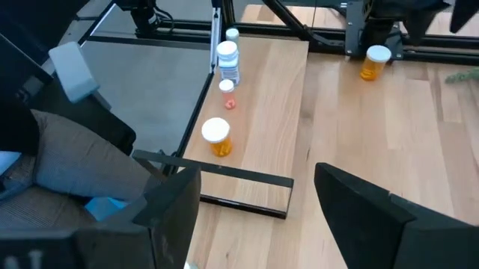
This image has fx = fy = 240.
The white bottle at x=227, y=48 appears at a camera distance of 18.1 in.
To line up with the white bottle at x=227, y=48, the gripper must shift left.
The side-to-side move that centers the gripper on the orange medicine bottle at x=215, y=129 is 2.0 in to the left.
In the gripper's forward direction, the gap from the tips to the orange medicine bottle at x=215, y=129 measures 10.7 in.
